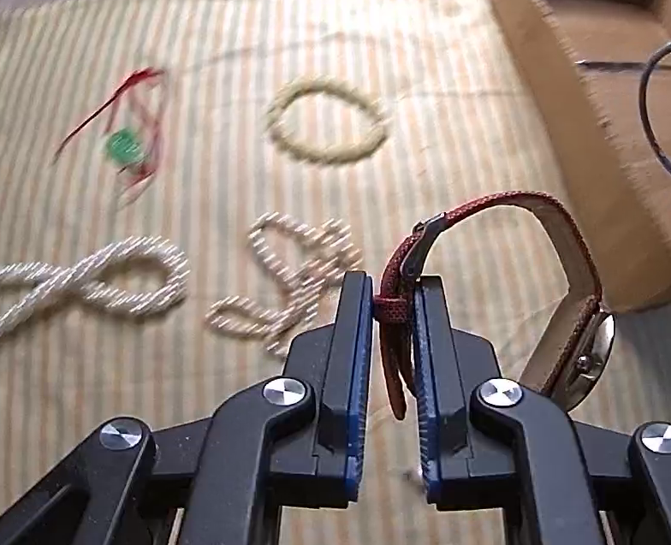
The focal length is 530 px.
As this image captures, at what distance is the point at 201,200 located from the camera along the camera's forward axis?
0.249 metres

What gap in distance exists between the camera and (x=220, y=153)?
0.258 meters

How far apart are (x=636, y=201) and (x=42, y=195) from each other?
0.281m

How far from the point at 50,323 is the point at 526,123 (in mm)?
275

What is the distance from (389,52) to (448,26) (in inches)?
1.98

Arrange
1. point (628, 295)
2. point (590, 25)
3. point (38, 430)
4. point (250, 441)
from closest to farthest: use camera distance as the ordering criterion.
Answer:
point (250, 441) < point (38, 430) < point (628, 295) < point (590, 25)

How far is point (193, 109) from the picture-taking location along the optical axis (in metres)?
0.266

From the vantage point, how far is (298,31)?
291 mm

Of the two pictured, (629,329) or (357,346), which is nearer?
(357,346)

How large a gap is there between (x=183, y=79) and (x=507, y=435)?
0.857ft

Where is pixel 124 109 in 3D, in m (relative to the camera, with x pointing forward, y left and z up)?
(0.261, 0.117, 0.083)

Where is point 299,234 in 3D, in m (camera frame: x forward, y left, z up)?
(0.246, 0.017, 0.017)

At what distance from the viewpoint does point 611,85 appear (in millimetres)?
298

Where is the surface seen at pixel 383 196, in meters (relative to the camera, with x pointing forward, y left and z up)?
(0.259, -0.023, 0.038)

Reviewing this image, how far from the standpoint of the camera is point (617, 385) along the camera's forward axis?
233 mm

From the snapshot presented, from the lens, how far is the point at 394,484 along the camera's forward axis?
0.212m

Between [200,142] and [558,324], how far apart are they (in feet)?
0.658

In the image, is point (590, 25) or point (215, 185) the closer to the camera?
point (215, 185)

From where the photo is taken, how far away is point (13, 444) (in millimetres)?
198

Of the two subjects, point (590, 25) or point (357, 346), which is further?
point (590, 25)

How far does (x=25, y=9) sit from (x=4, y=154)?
0.110 m

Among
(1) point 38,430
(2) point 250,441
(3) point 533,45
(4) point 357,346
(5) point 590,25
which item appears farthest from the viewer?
(5) point 590,25

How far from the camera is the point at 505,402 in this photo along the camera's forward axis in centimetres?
7.8
